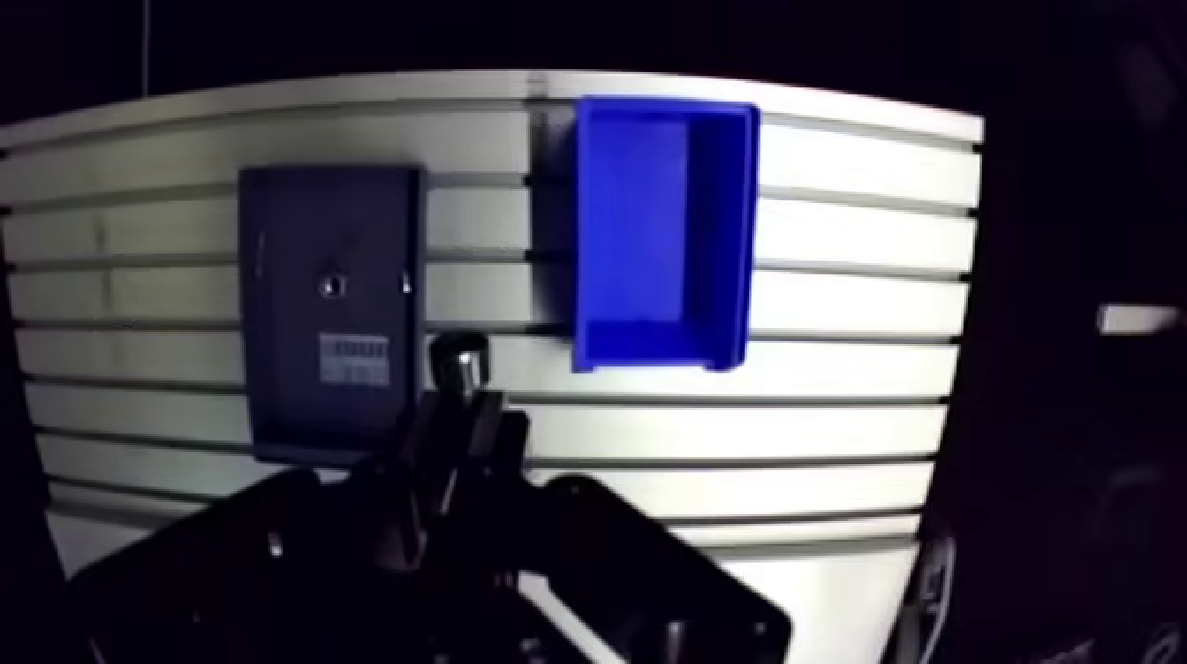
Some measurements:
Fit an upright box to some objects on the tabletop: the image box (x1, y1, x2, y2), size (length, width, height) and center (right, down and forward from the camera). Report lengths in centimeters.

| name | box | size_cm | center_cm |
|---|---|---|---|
| blue plastic bin | [574, 97, 760, 371] | [16.4, 9.9, 6.9] | [4.1, -5.9, 41.4] |

